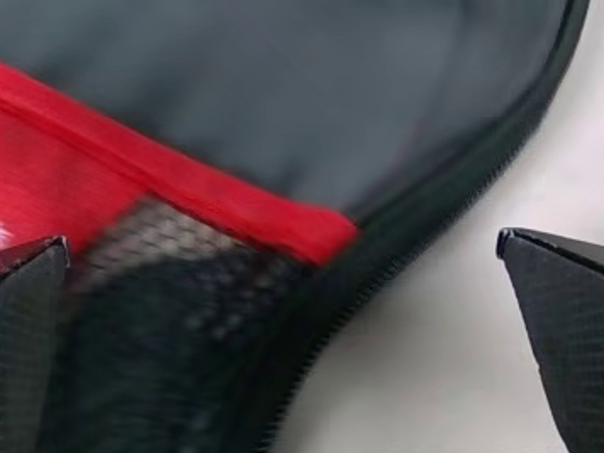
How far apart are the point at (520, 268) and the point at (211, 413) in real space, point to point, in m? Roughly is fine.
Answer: Straight line: 0.06 m.
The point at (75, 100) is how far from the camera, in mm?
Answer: It's roughly 162 mm from the lens.
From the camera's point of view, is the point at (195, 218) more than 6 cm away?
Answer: Yes
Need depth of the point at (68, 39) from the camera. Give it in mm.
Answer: Roughly 169 mm from the viewpoint.
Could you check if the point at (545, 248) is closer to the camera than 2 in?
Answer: No
